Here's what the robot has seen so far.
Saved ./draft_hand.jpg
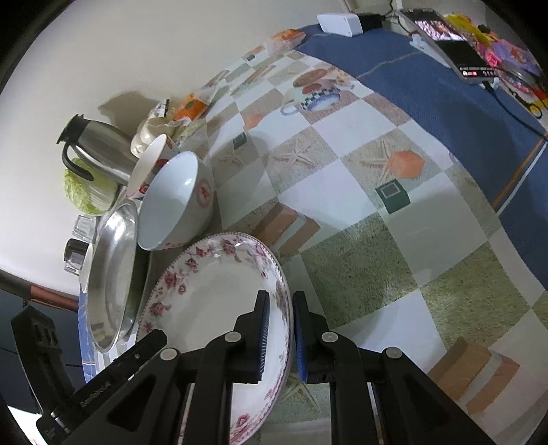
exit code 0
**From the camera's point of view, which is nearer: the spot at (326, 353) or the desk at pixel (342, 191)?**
the spot at (326, 353)

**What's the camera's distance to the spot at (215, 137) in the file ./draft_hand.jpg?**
11.1 in

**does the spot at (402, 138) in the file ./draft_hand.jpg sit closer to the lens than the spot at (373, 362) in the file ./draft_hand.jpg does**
nope

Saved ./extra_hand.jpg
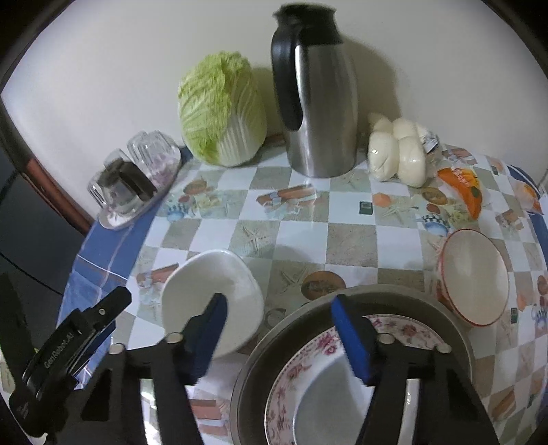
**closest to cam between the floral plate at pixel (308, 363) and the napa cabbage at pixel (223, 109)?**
the floral plate

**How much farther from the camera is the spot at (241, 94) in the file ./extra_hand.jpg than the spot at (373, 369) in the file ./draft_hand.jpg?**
7.5 in

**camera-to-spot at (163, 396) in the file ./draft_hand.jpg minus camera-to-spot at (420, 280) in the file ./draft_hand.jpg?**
-2.6 in

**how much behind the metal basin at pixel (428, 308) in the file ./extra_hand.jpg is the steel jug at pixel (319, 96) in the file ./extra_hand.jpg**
2.9 in

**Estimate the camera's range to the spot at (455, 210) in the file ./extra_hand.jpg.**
9.8 in

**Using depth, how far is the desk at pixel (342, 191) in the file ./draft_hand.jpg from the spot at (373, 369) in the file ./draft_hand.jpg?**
5.1 in

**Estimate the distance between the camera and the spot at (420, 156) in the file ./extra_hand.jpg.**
9.3 in

